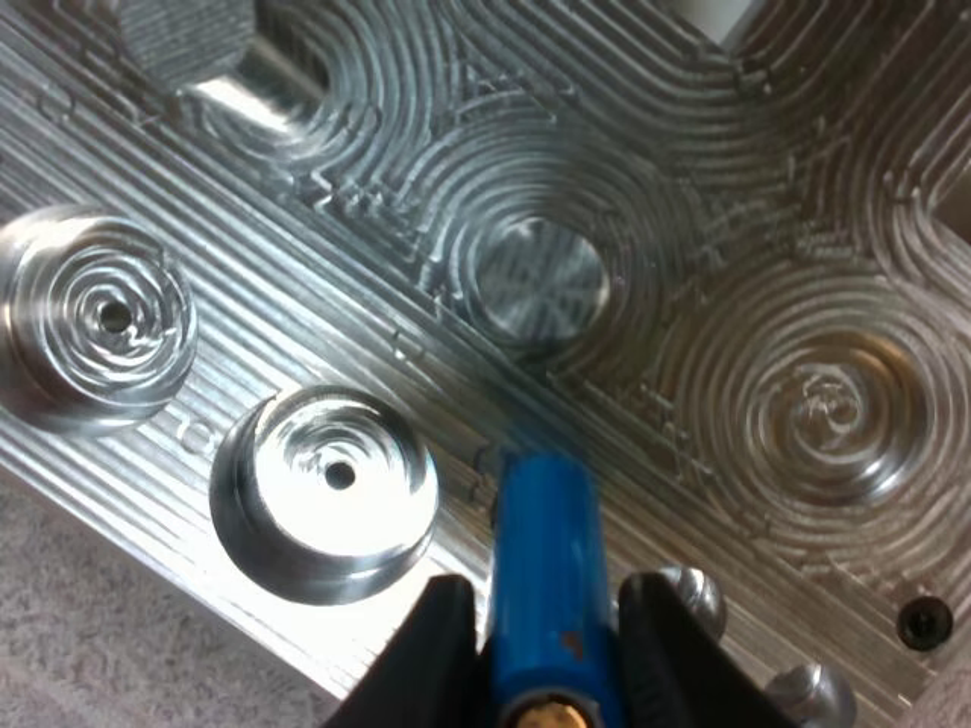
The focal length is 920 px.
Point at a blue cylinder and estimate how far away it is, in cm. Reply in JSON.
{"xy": [554, 640], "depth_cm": 10.3}
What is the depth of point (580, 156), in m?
0.162
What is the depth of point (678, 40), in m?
0.161
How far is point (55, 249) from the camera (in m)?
0.164
